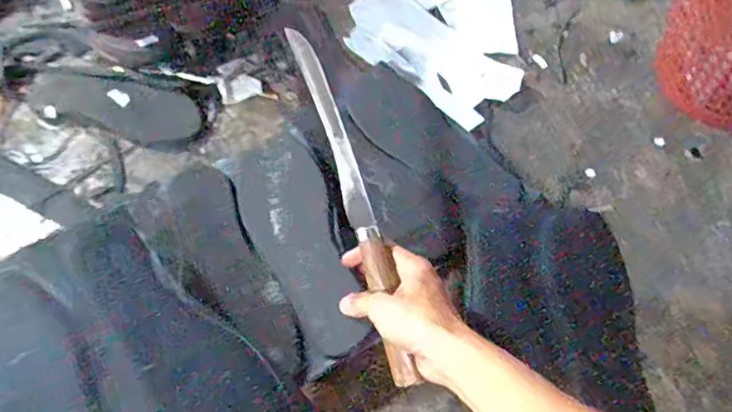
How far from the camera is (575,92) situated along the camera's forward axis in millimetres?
679

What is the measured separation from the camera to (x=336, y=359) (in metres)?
0.493

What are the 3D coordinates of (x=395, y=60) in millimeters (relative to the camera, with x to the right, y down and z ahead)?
(40, -199, 713)

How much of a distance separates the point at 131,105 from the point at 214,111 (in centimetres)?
10.5

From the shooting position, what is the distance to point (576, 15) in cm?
74.2

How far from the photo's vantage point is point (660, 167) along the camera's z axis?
2.007ft

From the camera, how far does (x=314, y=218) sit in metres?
0.536

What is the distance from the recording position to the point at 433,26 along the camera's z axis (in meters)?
0.758

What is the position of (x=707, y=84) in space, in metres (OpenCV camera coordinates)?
(0.395, -0.141, 0.605)

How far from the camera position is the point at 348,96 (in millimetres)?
672

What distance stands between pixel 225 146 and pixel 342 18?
27.4 centimetres

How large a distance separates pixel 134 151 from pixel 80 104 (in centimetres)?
11.0

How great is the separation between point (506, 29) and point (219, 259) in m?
0.515

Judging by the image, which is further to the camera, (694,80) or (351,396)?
(694,80)

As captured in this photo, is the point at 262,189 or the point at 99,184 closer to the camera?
the point at 262,189

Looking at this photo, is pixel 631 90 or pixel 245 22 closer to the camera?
pixel 631 90

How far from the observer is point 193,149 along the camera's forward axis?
0.654 metres

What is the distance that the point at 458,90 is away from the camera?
686 millimetres

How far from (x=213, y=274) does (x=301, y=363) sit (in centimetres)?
12.0

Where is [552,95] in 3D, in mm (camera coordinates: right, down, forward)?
(241, -143, 676)

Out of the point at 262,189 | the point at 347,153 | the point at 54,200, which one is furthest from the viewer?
the point at 54,200

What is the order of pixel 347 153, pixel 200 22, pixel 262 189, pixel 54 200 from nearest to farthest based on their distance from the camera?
pixel 347 153
pixel 262 189
pixel 54 200
pixel 200 22

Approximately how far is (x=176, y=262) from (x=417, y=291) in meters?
0.242
